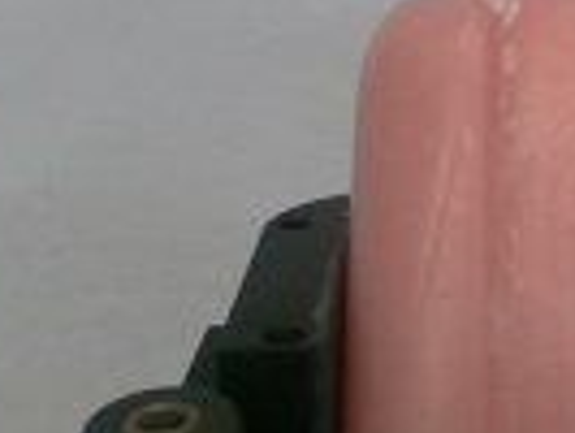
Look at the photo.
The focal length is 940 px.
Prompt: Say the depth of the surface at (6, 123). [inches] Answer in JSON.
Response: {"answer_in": 6.8}

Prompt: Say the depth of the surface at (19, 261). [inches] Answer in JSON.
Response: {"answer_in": 6.4}

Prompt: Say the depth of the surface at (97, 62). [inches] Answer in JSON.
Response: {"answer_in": 7.0}

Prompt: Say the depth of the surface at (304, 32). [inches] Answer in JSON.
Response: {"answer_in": 7.0}

